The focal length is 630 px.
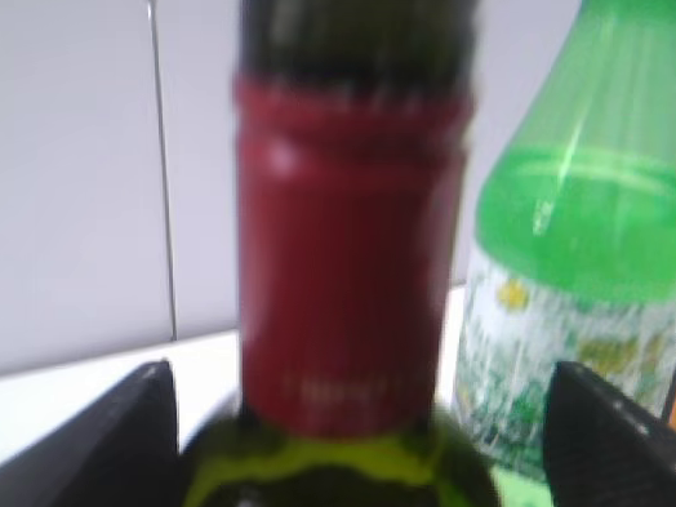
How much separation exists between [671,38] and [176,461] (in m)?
0.148

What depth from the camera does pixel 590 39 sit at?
164mm

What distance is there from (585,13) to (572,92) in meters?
0.022

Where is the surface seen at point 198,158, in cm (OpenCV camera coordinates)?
(-8.1, -5.5, 36.6)

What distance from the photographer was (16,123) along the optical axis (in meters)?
0.319

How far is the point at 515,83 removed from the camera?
0.441 m

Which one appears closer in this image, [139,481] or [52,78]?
[139,481]

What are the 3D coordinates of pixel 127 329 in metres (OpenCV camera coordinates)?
(-0.125, 0.045, 0.380)

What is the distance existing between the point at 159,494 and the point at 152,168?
270mm

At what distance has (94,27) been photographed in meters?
0.319

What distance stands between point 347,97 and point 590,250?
0.103 metres

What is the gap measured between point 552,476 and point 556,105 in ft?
0.324

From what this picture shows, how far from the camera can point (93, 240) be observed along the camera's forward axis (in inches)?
13.85

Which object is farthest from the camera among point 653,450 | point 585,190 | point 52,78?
point 52,78

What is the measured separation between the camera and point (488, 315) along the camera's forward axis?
18.2 centimetres

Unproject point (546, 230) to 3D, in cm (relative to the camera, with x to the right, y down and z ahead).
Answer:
(5.4, -0.6, 16.2)

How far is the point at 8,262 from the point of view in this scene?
13.15 inches

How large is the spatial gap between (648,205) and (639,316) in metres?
0.028

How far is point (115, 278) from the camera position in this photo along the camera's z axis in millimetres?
364

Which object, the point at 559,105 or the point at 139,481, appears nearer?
the point at 139,481

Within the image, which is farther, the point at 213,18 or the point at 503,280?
the point at 213,18

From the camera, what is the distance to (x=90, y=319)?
36.5cm

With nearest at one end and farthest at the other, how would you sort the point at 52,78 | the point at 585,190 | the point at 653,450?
the point at 653,450, the point at 585,190, the point at 52,78
